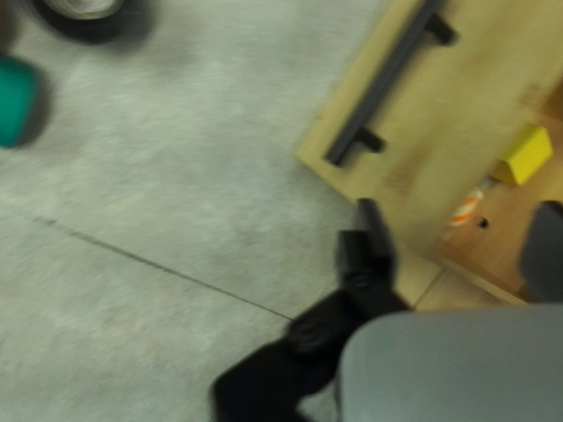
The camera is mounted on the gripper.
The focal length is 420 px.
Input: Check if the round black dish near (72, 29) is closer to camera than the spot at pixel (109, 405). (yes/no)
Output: yes
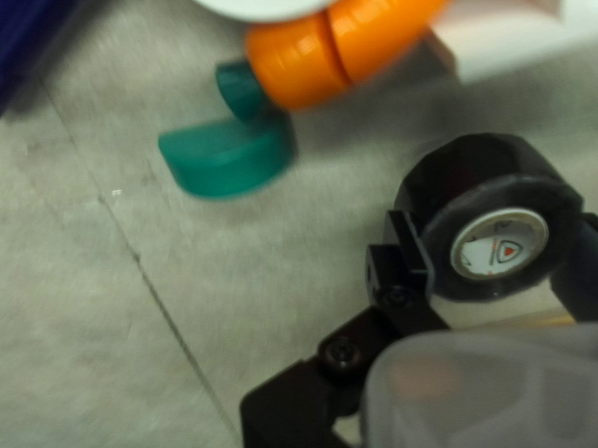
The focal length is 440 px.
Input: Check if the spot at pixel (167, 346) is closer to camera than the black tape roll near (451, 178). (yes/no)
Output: no
